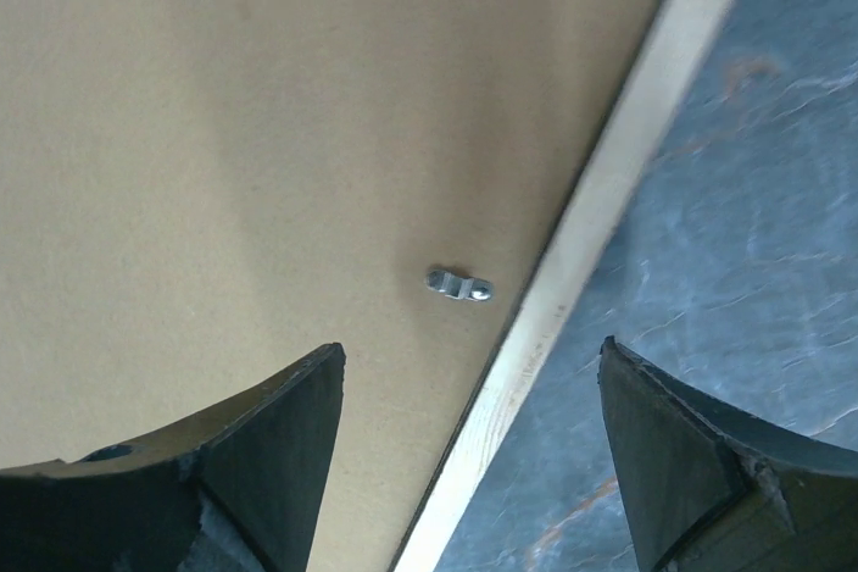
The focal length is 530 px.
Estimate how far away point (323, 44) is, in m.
0.162
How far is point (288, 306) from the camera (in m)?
0.197
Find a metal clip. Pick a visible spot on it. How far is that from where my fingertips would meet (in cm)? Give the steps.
Where the fingertips would meet: pixel (470, 354), depth ≈ 15.0 cm
Metal clip: pixel (462, 287), depth ≈ 19.1 cm
Ahead = object depth - fingertip depth = 19.1 - 15.0 = 4.1 cm
Right of the fingertips ≈ -0.3 cm
Down from the fingertips ≈ -1.9 cm
Total distance = √(ahead² + right² + down²) = √(4.1² + (-0.3)² + (-1.9)²) = 4.5 cm
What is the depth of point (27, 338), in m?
0.209
